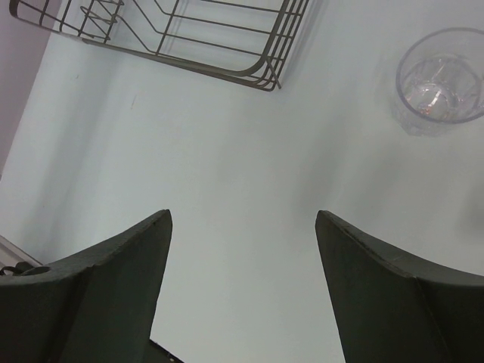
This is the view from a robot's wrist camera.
TCP to the dish rack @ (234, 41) along tool axis - 334 mm
TCP lateral offset to the dish rack - left: 14 mm
